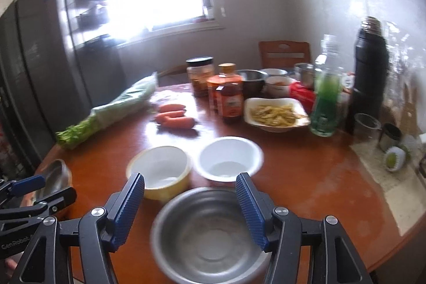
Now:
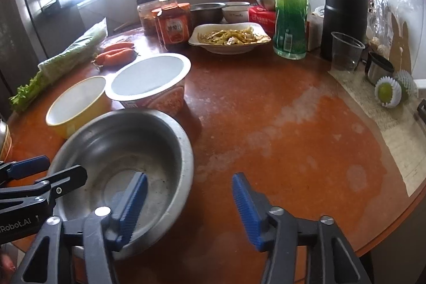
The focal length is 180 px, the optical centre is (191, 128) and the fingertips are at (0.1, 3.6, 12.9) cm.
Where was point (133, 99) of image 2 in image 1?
[226, 181]
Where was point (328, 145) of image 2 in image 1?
[346, 209]
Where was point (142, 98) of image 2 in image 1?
[232, 181]
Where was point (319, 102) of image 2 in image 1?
[342, 176]
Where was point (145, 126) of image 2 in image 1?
[232, 200]
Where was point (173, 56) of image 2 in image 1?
[245, 142]
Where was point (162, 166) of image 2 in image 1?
[242, 228]
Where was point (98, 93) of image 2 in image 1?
[182, 165]
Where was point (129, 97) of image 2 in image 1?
[221, 178]
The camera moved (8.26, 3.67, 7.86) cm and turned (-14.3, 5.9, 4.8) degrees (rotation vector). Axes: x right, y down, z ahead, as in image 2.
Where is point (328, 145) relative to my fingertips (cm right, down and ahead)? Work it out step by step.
In image 1: (346, 209)
Lens distortion: too large to triangulate
Estimated depth ≈ 15.4 cm
Right of the camera ≈ 14.8 cm
Down from the camera ≈ 1.9 cm
Offset = (right, down, depth) − fingertips = (14.8, 1.9, 15.4) − (0.1, 3.6, 12.9) = (14.7, -1.7, 2.5) cm
Between the fingers? no
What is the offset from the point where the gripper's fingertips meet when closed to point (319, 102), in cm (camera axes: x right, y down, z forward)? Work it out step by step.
In image 1: (342, 176)
Lens distortion: too large to triangulate
Estimated depth ≈ 19.9 cm
Right of the camera ≈ 17.4 cm
Down from the camera ≈ -3.6 cm
Offset = (right, down, depth) − fingertips = (17.4, -3.6, 19.9) − (0.1, 3.6, 12.9) = (17.3, -7.2, 7.0) cm
Between the fingers? no
